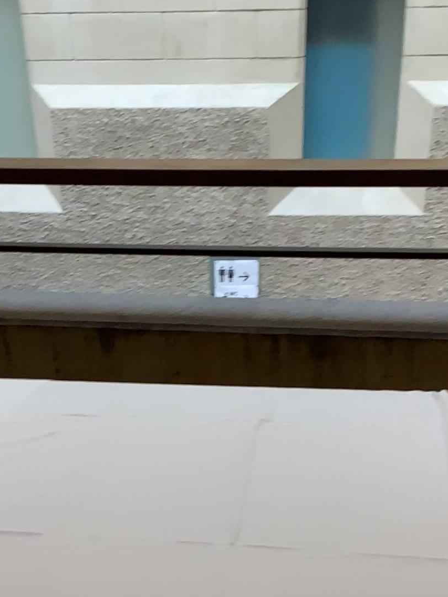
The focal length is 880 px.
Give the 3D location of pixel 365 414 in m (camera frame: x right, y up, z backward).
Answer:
(0.24, -0.20, -1.51)

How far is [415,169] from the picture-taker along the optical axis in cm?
241

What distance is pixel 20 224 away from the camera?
257 cm

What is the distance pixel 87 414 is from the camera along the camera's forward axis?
1547mm

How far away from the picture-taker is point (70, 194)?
2.53m

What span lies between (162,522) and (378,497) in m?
0.32

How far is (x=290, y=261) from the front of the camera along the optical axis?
2.51 meters

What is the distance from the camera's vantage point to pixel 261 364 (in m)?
2.41

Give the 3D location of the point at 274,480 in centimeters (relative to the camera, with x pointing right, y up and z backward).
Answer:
(8, -28, -134)

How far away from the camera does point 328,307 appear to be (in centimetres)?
252

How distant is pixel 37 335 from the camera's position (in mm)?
2574

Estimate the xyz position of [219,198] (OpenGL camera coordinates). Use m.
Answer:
(-0.01, 0.28, -2.50)

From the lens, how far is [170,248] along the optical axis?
2536 mm

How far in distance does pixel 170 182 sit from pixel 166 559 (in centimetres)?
147

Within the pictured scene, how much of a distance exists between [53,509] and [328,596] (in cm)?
43
